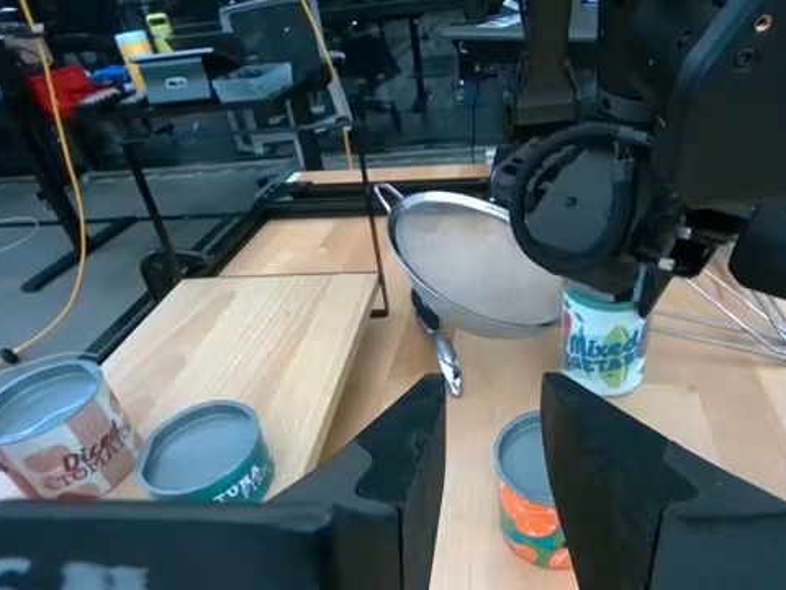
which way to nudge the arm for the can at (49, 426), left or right Left.
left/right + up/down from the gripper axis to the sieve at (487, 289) Right 28 mm / down 91 mm.
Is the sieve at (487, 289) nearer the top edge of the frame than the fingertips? Yes.
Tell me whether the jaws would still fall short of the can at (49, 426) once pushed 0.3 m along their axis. No.
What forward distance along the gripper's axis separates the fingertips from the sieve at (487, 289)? 336 mm.
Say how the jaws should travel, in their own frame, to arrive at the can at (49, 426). Left 212 mm / down 98 mm / forward 134 mm.
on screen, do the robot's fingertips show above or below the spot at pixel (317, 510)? Above.
